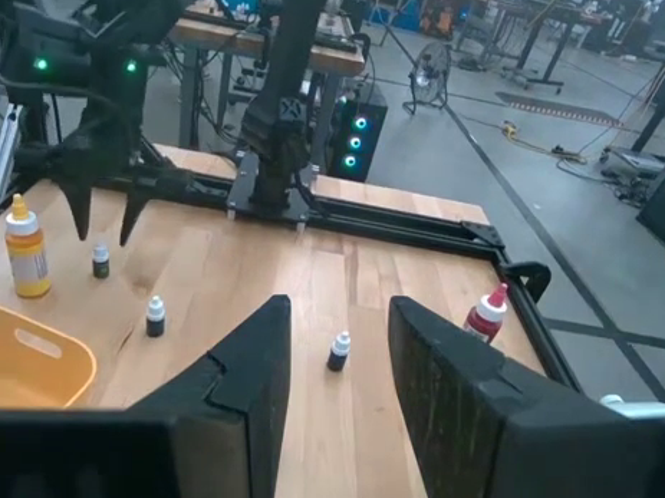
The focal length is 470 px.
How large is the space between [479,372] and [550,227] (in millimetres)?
3509

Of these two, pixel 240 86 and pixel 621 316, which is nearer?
pixel 621 316

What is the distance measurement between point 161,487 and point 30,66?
18.60 inches

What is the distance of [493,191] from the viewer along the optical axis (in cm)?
353.8

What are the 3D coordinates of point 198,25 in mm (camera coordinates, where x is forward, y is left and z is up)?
(1792, 526, 881)

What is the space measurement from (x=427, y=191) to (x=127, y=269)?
290.5 cm

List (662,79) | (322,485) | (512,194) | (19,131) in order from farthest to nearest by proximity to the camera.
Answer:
(662,79)
(512,194)
(19,131)
(322,485)

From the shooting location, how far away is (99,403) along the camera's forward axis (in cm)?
39.8

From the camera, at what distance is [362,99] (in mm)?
2799

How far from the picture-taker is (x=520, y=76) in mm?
5613

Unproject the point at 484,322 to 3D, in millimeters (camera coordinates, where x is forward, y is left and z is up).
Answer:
(506, -159, -77)

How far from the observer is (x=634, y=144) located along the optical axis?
435.7 cm

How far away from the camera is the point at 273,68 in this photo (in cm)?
61.7

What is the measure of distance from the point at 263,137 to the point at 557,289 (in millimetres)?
2401

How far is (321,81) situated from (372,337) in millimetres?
1865

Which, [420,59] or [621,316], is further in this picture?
[420,59]

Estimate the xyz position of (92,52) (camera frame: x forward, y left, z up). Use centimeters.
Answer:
(41.4, 22.2, 18.3)

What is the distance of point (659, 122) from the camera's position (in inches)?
167.78

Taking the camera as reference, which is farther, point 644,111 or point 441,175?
point 644,111

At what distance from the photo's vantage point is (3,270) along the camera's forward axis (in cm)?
49.9

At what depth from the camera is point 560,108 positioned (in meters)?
5.16

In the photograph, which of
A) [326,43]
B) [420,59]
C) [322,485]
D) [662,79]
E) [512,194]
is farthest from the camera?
[420,59]

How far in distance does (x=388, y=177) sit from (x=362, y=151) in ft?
1.65
